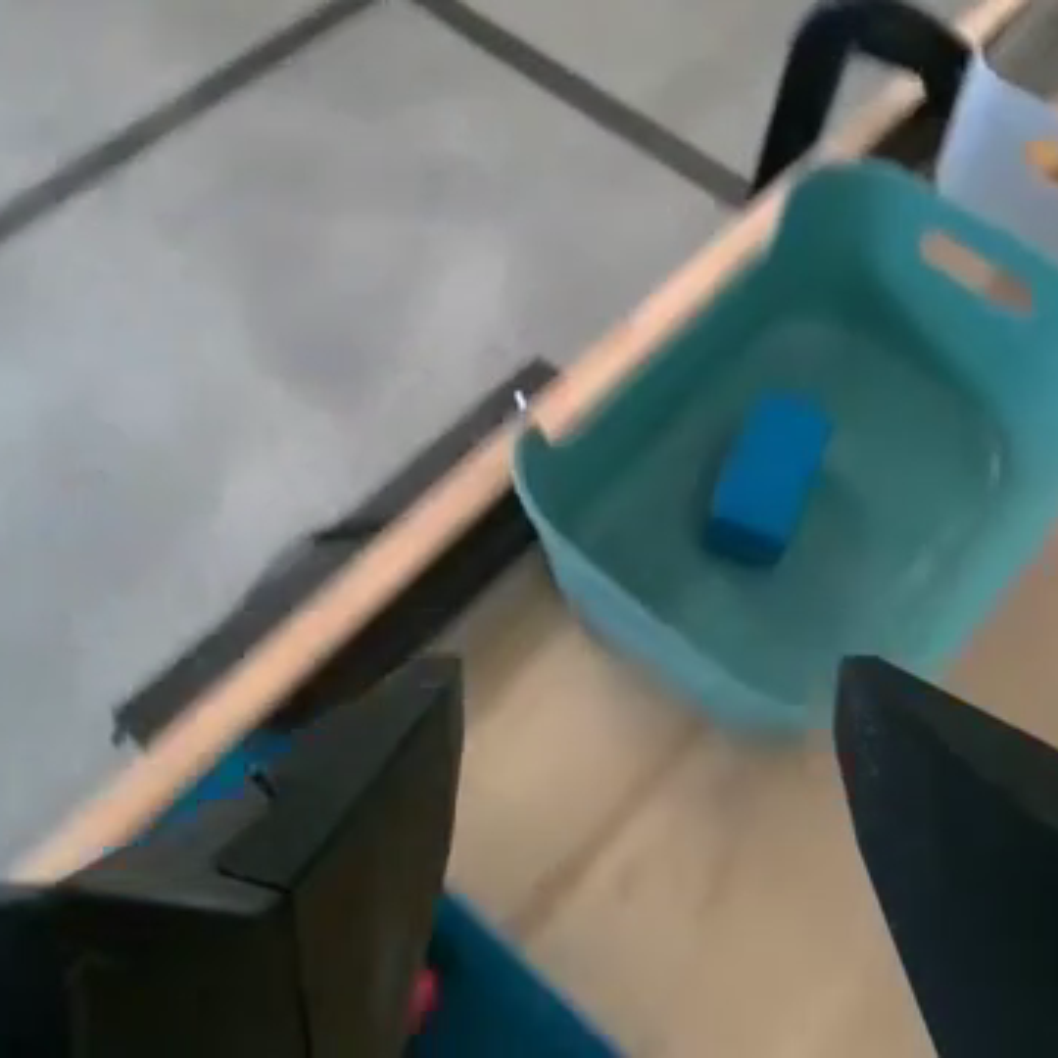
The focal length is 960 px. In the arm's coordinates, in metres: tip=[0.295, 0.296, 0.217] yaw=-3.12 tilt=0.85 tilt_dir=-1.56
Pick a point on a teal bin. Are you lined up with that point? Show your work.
Teal bin: pixel (930, 589)
Going straight down, the gripper lands at: (605, 930)
Error right in the image ≈ 0.125 m
Error up in the image ≈ 0.119 m
Image right, in the arm's axes = (cos(yaw), sin(yaw)) = (cos(-3.12), sin(-3.12)) = (-1.000, -0.022)
Image up, in the arm's axes = (-sin(yaw), cos(yaw)) = (0.022, -1.000)
Move = error right × image right + error up × image up = 0.125 × (-1.000, -0.022) + 0.119 × (0.022, -1.000) = (-0.122, -0.122) m
Goal = tip + move = (0.295, 0.296) + (-0.122, -0.122) = (0.173, 0.174) m
Length of the move = √((-0.122)² + (-0.122)²) = 0.173 m
Lined up (within 0.02 m)? 0.173 ≥ 0.02, so no
